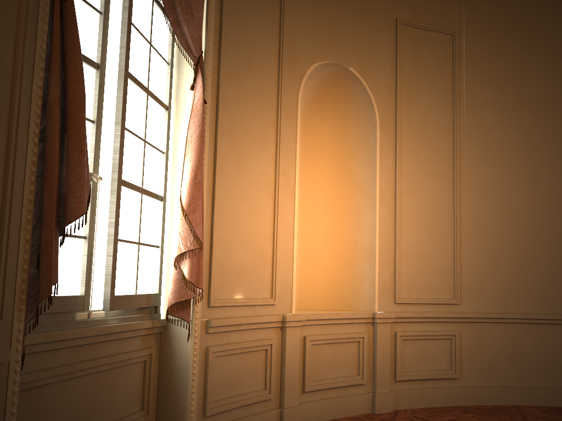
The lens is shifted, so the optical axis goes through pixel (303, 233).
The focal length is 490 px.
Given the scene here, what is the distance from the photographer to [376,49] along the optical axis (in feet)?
15.5

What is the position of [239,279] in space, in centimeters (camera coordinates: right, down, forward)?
(-47, 34, 351)

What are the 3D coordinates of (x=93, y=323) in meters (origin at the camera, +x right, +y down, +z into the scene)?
(-1.12, 0.48, 2.59)

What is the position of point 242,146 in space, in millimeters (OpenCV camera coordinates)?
(-448, -639, 3600)

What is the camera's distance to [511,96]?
5.07 m

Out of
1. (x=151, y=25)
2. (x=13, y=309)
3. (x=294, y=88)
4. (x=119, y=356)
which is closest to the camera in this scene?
(x=13, y=309)

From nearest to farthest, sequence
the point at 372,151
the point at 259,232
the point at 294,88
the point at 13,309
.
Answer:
the point at 13,309, the point at 259,232, the point at 294,88, the point at 372,151

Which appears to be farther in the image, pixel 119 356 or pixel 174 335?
pixel 174 335

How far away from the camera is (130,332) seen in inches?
114

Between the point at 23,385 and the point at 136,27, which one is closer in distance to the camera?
the point at 23,385

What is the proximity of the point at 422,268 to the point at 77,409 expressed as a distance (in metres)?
3.25

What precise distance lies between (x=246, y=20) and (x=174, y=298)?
7.07 feet

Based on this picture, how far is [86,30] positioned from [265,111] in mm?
1496

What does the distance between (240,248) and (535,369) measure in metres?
3.28

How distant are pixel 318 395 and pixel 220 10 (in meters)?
3.08

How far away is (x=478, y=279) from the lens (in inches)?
191

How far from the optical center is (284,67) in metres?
3.97

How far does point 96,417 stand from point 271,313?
148 cm

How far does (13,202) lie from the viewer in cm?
179

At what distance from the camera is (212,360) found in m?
3.24

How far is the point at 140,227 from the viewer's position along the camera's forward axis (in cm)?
293

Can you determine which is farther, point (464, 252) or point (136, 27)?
point (464, 252)

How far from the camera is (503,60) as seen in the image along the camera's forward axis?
201 inches
